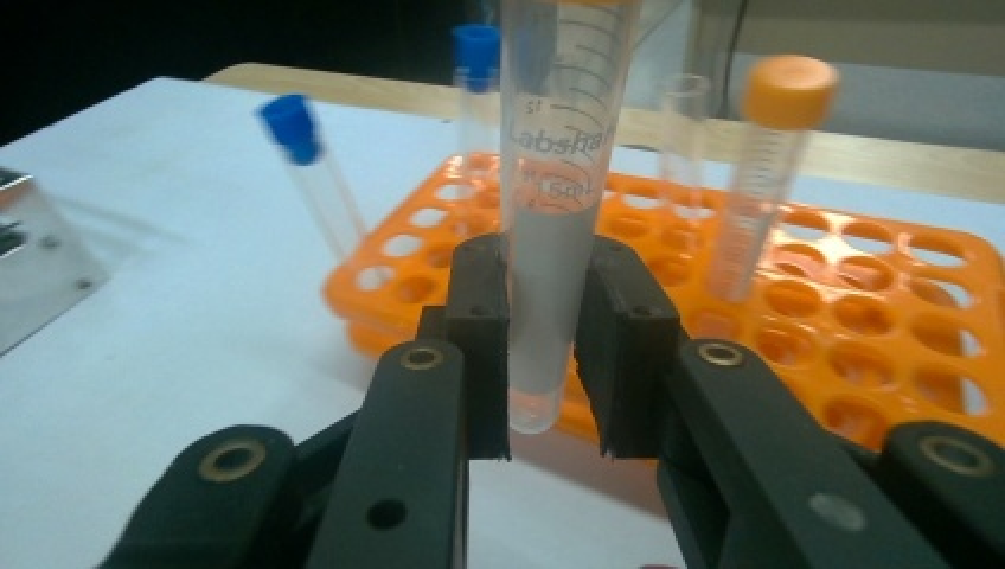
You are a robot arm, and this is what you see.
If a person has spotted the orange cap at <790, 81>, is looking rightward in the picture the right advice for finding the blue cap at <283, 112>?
No
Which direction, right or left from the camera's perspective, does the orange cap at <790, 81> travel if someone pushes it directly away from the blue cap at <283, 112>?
Right
